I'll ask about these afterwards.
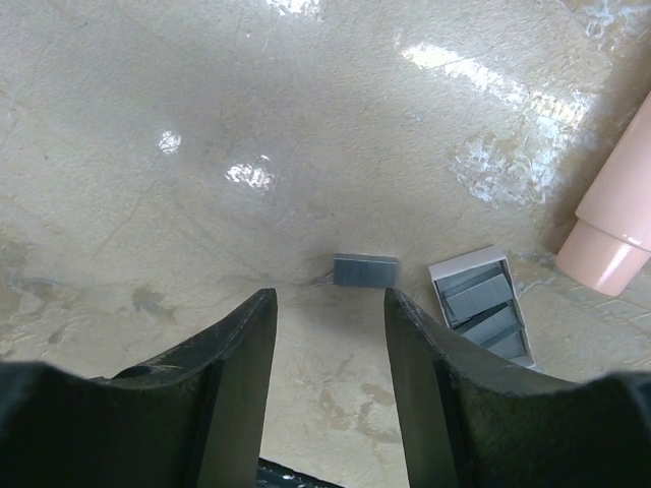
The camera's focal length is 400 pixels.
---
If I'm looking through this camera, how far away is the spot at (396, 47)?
0.145 m
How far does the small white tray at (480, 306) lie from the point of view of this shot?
0.163 m
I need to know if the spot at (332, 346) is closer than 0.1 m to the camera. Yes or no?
no
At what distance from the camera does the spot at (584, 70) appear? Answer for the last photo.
0.142 m
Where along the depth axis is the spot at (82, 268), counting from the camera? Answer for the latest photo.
0.189 m
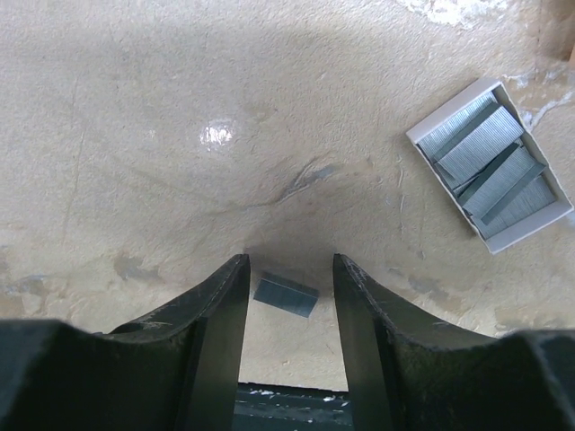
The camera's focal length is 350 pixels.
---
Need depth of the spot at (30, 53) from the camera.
0.123 m
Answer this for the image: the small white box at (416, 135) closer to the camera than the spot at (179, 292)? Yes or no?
yes
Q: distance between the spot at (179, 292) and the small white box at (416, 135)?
0.124 m
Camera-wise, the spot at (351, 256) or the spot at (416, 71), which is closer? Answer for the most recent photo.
the spot at (416, 71)
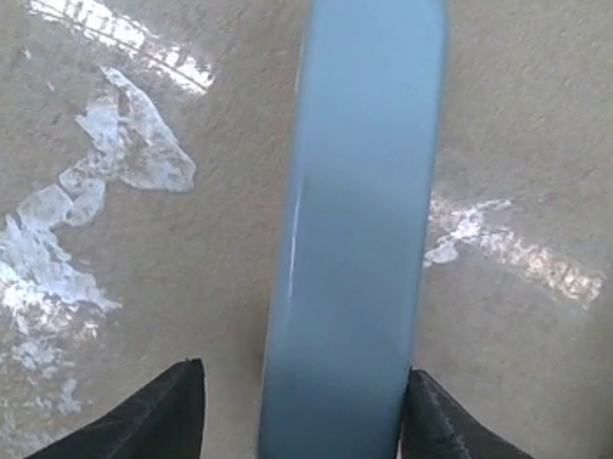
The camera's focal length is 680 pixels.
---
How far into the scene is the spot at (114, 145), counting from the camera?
0.168 m
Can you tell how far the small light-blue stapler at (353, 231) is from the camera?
0.123 m
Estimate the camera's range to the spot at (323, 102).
0.125 m
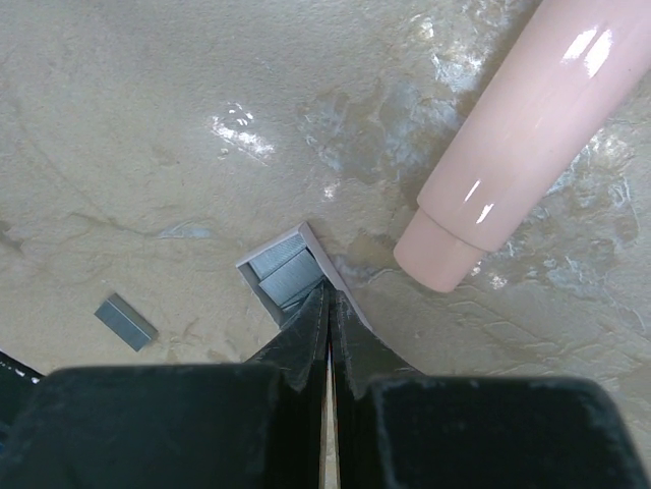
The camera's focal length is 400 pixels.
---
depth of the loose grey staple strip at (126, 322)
0.181 m
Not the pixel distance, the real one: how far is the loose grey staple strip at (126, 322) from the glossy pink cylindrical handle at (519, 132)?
0.174 m
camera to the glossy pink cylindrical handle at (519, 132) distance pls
0.108 m
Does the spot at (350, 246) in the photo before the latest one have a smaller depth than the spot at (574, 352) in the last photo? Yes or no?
yes
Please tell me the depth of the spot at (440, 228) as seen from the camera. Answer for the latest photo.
0.122 m
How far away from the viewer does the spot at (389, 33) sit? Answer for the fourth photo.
0.128 m
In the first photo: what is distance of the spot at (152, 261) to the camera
0.184 m
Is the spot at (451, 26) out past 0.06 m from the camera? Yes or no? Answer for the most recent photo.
yes
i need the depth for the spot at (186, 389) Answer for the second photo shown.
0.065 m
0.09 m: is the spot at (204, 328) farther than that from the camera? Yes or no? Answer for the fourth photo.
yes
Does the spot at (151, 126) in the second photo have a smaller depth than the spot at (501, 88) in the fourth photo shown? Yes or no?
no
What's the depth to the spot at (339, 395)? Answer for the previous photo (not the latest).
0.121 m
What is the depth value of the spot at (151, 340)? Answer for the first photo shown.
0.199 m
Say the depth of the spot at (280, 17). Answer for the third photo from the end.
0.112 m
